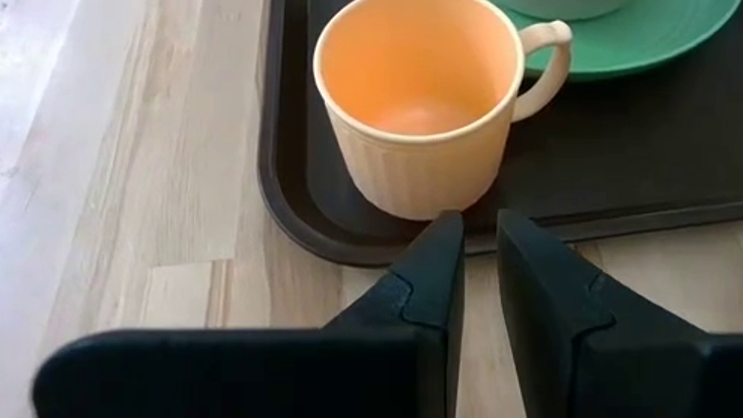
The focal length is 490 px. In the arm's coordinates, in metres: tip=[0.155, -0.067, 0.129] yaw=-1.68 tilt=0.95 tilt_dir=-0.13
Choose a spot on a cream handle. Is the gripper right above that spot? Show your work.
Cream handle: pixel (543, 35)
Going straight down, the gripper lands at: (457, 359)
Offset right in the picture ≈ 0.037 m
Offset up in the picture ≈ 0.120 m
Picture right, in the arm's axes = (cos(yaw), sin(yaw)) = (cos(-1.68), sin(-1.68)) = (-0.109, -0.994)
Picture up, in the arm's axes = (-sin(yaw), cos(yaw)) = (0.994, -0.109)
Move = offset right · picture right + offset up · picture up = 0.037 · (-0.109, -0.994) + 0.120 · (0.994, -0.109) = (0.115, -0.050) m
New position = tip + move = (0.155, -0.067) + (0.115, -0.050) = (0.270, -0.117) m
Length of the move = √(0.115² + (-0.050)²) = 0.125 m
Lined up (within 0.02 m)? 0.125 ≥ 0.02, so no
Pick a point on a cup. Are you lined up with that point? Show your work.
Cup: pixel (423, 50)
Going straight down, the gripper lands at: (457, 359)
Offset right in the picture ≈ -0.017 m
Offset up in the picture ≈ 0.130 m
Picture right, in the arm's axes = (cos(yaw), sin(yaw)) = (cos(-1.68), sin(-1.68)) = (-0.109, -0.994)
Picture up, in the arm's axes = (-sin(yaw), cos(yaw)) = (0.994, -0.109)
Move = offset right · picture right + offset up · picture up = -0.017 · (-0.109, -0.994) + 0.130 · (0.994, -0.109) = (0.131, 0.003) m
New position = tip + move = (0.155, -0.067) + (0.131, 0.003) = (0.286, -0.064) m
Length of the move = √(0.131² + 0.003²) = 0.131 m
Lined up (within 0.02 m)? 0.131 ≥ 0.02, so no
